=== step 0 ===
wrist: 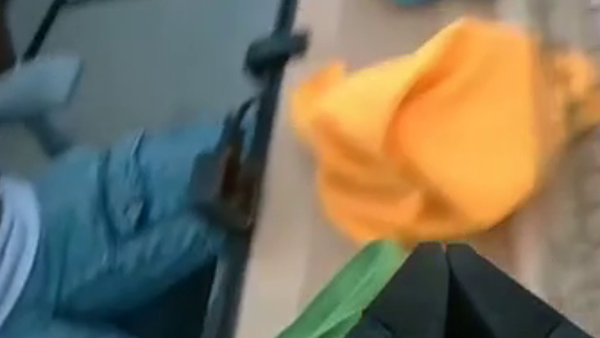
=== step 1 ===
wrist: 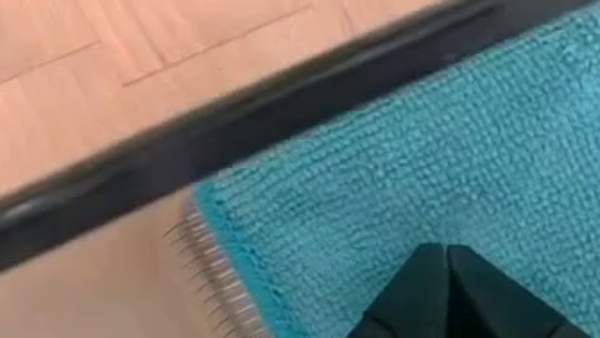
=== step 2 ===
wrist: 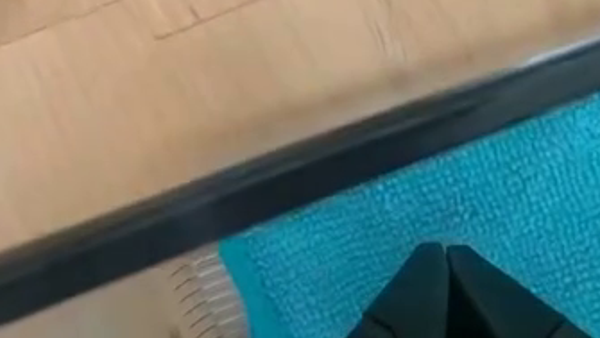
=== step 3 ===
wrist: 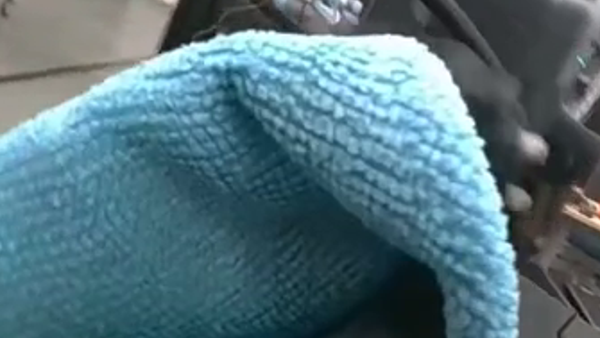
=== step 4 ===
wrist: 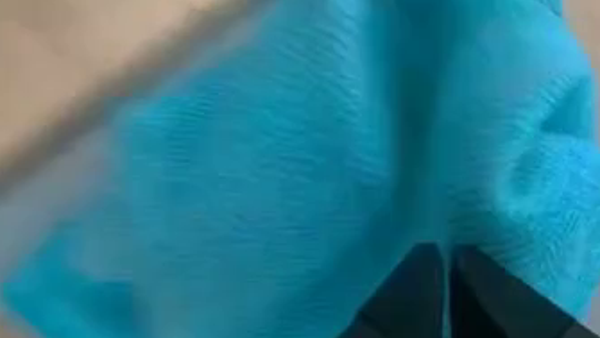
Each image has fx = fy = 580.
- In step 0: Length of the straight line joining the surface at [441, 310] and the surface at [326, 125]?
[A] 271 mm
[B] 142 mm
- [A] 271 mm
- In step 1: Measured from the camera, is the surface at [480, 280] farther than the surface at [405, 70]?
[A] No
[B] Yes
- [A] No
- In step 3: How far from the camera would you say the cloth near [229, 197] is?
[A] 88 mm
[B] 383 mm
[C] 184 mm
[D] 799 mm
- [A] 88 mm
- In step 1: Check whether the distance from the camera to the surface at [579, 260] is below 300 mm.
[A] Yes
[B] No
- [A] Yes
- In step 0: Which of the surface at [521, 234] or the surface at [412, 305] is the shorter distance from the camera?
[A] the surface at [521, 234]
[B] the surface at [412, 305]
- [B] the surface at [412, 305]
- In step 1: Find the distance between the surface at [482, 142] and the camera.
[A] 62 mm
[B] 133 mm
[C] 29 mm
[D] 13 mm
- [B] 133 mm
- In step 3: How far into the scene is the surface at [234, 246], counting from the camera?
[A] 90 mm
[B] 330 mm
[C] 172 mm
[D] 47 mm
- [A] 90 mm
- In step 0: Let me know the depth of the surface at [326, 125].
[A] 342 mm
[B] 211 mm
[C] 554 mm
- [A] 342 mm
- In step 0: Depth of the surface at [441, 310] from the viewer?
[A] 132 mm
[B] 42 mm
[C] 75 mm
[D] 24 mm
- [C] 75 mm
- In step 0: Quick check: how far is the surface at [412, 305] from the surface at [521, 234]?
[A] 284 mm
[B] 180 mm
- [A] 284 mm
